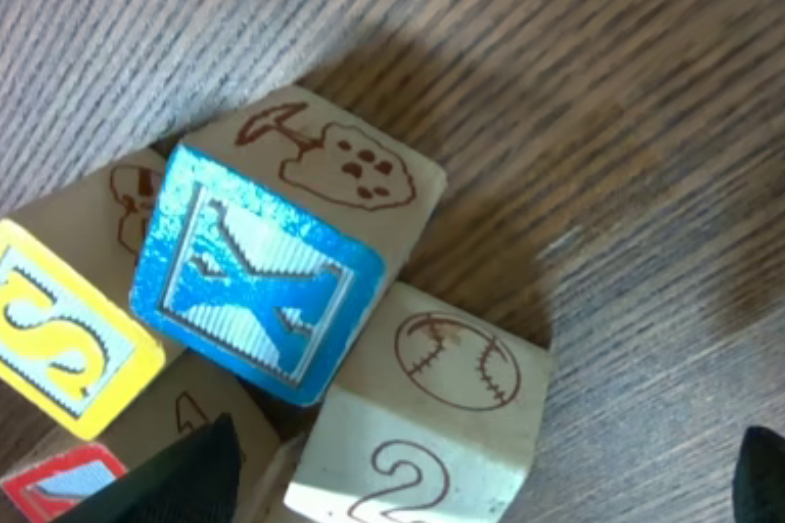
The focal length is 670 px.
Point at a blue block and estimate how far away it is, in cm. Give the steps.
Location: (258, 284)
Edge pixels: (149, 225), (352, 336)
Span in pixels = √((352 - 149)² + (336 - 225)²) = 231 px
Real span ≈ 2.9 cm
Distance from the camera = focal length · real span / span in pixels = 670 · 2.9 / 231 = 8.4 cm
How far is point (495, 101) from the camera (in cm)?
10.0
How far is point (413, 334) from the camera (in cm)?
10.4
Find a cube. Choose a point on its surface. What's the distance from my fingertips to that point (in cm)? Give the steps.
Where the fingertips would meet: pixel (485, 458), depth ≈ 9.5 cm
Cube: pixel (413, 470), depth ≈ 9.4 cm
Ahead = object depth - fingertip depth = 9.4 - 9.5 = -0.1 cm
Right of the fingertips ≈ -1.0 cm
Down from the fingertips ≈ 0.2 cm
Straight-line distance = √(ahead² + right² + down²) = √((-0.1)² + (-1.0)² + 0.2²) = 1.0 cm
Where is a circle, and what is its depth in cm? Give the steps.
Location: (458, 362)
Edge pixels: (397, 332), (516, 392)
Span in pixels = √((516 - 397)² + (392 - 332)²) = 133 px
Real span ≈ 2.0 cm
Distance from the camera = focal length · real span / span in pixels = 670 · 2.0 / 133 = 10.1 cm
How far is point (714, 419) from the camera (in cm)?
11.6
